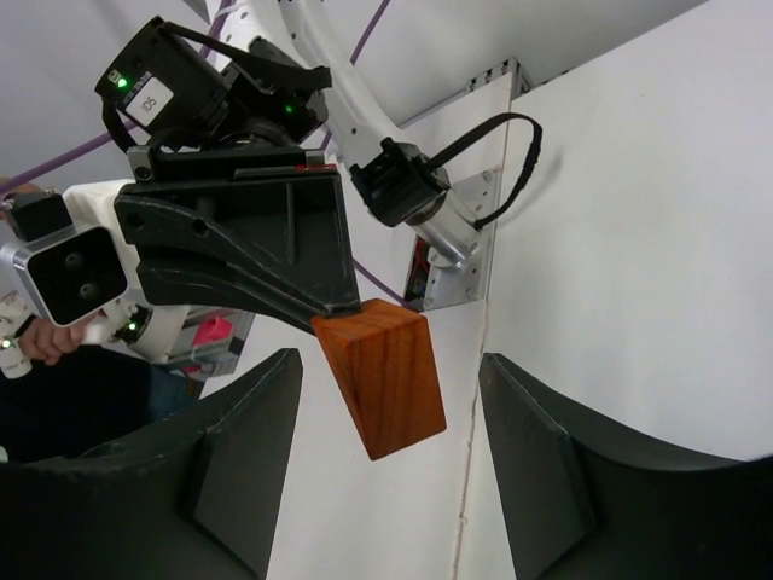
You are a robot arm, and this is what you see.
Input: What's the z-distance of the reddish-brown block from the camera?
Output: 15.0 centimetres.
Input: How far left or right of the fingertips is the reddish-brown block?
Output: 0.3 centimetres to the left.
